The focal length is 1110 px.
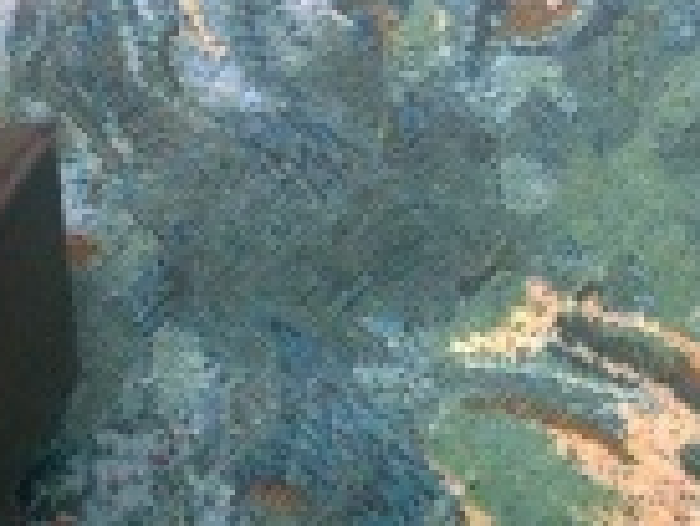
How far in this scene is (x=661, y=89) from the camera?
0.116 m

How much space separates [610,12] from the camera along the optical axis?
11.9 cm

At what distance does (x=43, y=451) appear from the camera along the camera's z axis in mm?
101

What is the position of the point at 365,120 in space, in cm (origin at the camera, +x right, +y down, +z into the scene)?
(0.2, -1.5, 11.5)

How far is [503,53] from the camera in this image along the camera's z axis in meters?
0.118

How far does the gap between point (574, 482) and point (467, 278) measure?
0.021 m

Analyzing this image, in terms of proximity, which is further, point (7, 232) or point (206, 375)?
point (206, 375)

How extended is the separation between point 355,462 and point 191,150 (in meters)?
0.036

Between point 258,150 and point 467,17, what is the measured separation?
28 mm

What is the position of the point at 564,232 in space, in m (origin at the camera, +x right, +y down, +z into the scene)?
(0.021, -0.003, 0.110)

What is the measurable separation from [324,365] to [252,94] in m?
0.030

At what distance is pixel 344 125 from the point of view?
11.4cm

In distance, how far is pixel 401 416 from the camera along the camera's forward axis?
0.103 m

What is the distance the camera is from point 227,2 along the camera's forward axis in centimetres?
12.0

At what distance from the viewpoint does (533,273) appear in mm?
108

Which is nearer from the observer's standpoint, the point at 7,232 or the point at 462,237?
the point at 7,232

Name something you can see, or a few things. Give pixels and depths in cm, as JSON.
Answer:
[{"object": "fabric", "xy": [421, 171], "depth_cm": 11.2}]
